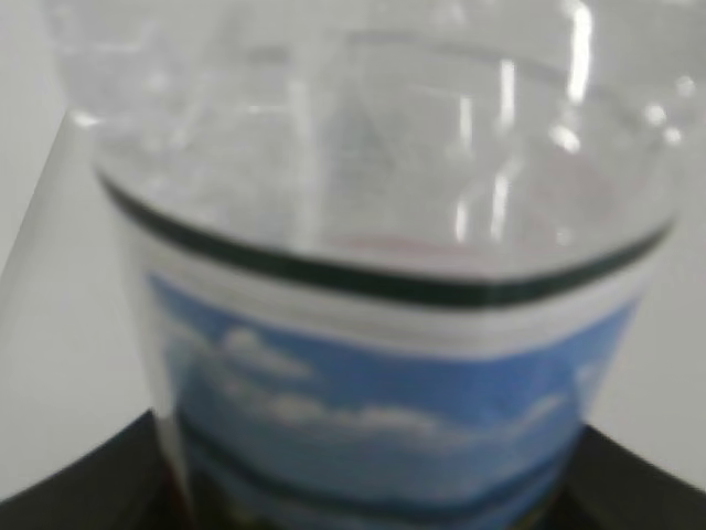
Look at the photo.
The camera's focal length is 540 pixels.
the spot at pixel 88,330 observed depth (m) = 0.378
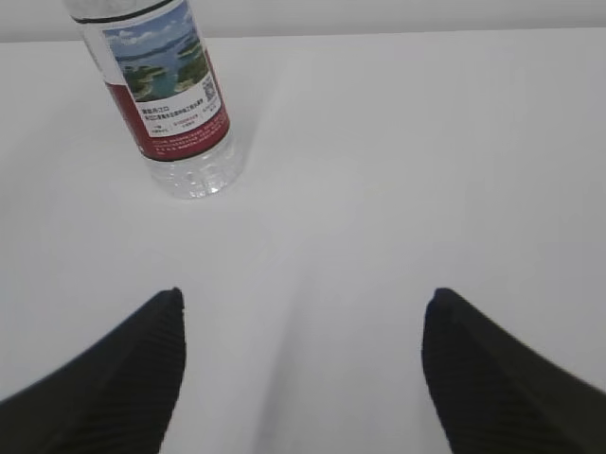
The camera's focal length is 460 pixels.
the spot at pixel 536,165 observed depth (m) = 0.293
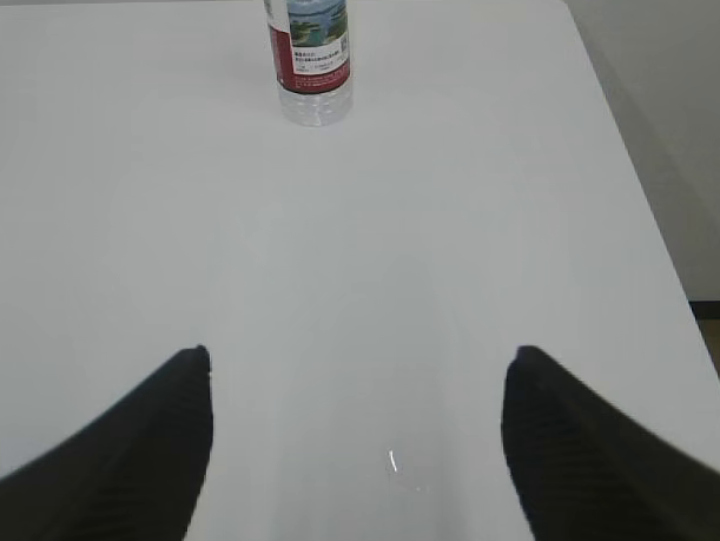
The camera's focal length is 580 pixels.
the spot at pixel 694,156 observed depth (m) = 0.789
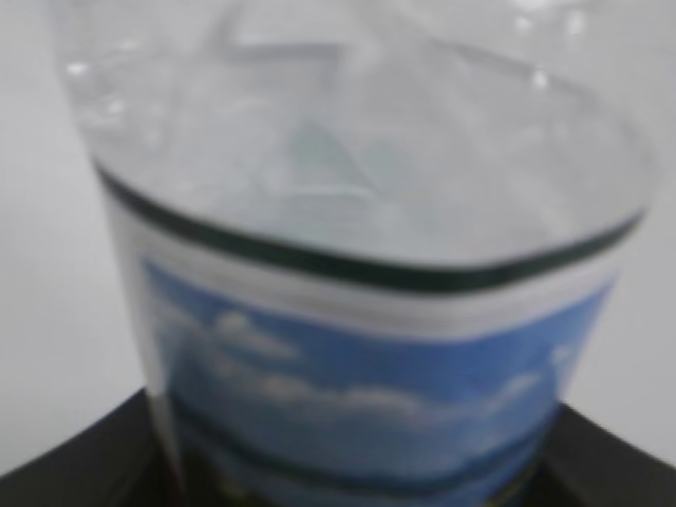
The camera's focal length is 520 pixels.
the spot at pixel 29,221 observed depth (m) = 0.321
